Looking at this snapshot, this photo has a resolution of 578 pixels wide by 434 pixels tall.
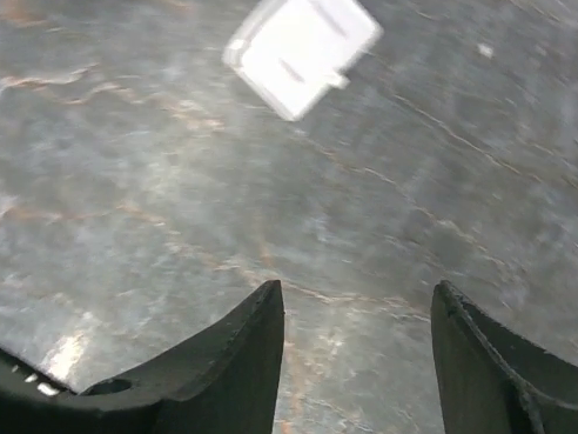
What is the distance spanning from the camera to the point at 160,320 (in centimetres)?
23.2

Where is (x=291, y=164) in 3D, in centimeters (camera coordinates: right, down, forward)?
(0.2, -2.1, 20.6)

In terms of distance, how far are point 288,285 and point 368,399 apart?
6.3 cm

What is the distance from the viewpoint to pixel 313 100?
0.648 ft

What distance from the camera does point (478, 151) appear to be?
0.624 ft

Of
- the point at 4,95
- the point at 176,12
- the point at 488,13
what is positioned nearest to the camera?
the point at 488,13

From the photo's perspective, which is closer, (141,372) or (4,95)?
(141,372)

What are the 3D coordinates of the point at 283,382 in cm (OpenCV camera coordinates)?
(-0.2, 7.4, 22.7)

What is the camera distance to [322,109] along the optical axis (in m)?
0.199

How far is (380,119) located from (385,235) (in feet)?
0.153

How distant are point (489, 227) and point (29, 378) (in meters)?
0.218

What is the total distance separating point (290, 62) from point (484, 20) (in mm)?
74

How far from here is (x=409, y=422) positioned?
0.220 meters

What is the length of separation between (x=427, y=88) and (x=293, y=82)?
0.168 ft

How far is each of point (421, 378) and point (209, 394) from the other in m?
0.159

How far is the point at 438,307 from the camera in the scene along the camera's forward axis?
0.420 ft

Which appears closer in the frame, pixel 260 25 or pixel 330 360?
pixel 260 25

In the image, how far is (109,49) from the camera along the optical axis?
21.0cm

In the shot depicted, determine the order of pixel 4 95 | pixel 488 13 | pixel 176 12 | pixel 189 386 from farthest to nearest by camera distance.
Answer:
1. pixel 4 95
2. pixel 176 12
3. pixel 488 13
4. pixel 189 386

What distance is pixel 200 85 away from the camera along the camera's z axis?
20.6cm

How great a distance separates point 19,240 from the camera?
0.773 feet

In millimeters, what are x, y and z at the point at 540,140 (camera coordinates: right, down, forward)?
(97, -30, 185)

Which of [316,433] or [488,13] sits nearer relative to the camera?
[488,13]
